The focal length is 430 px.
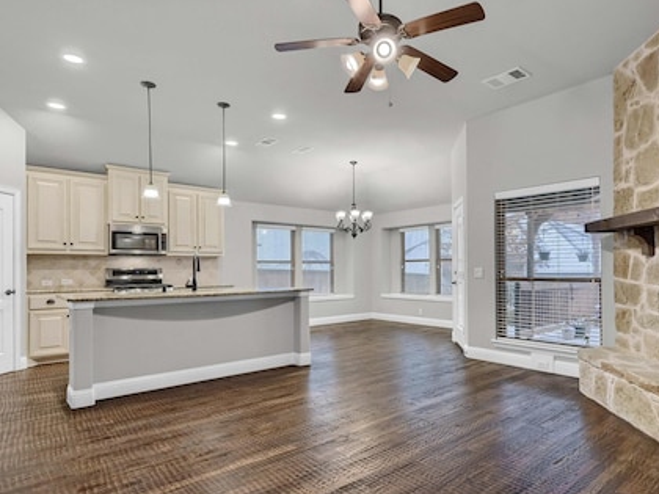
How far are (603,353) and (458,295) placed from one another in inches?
110

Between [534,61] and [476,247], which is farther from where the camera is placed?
[476,247]

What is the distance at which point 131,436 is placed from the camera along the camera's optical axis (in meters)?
3.13

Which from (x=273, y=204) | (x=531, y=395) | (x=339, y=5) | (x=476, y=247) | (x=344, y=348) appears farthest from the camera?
(x=273, y=204)

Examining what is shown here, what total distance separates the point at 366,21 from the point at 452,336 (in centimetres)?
531

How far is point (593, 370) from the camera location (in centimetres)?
350

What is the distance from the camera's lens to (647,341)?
11.2 feet

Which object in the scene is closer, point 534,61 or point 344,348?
point 534,61

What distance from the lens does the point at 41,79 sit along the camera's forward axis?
14.7 ft

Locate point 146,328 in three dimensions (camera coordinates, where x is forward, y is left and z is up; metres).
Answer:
(4.31, 1.75, -0.81)

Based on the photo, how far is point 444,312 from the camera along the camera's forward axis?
8317mm

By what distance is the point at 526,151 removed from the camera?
4742mm

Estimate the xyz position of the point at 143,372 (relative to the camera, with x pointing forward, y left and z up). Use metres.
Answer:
(4.26, 1.77, -1.23)

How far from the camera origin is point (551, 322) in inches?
179

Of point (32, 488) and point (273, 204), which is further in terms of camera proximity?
point (273, 204)

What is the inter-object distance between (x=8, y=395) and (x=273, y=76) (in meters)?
3.94

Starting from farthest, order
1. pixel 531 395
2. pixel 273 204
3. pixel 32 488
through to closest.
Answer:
pixel 273 204 > pixel 531 395 > pixel 32 488

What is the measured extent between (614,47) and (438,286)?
5.82 metres

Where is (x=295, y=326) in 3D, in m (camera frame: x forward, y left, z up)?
(5.28, 0.39, -1.00)

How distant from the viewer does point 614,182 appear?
400 centimetres

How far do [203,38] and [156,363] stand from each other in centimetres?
299

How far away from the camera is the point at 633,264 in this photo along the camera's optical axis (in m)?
3.68

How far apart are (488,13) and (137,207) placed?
5.42m
